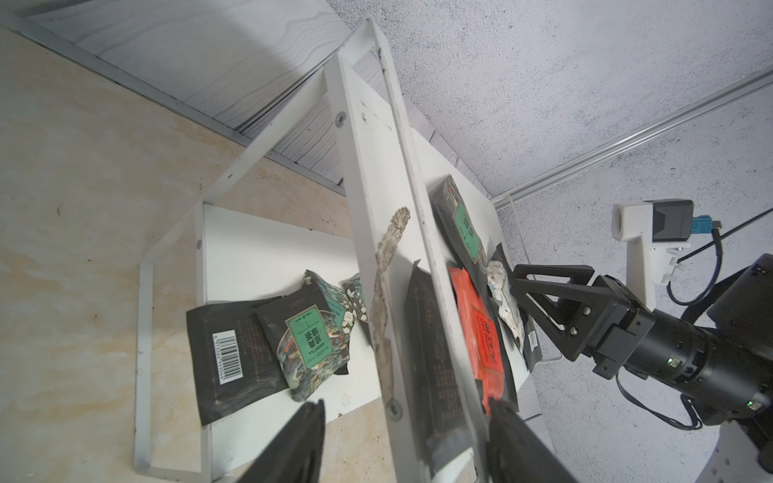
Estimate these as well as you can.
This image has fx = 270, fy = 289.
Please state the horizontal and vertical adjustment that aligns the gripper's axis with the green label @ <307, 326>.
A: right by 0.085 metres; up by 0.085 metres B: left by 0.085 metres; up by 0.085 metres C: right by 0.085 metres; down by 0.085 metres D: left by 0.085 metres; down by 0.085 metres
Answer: D: left by 0.085 metres; down by 0.085 metres
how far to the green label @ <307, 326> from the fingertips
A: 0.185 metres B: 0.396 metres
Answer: A: 0.185 metres
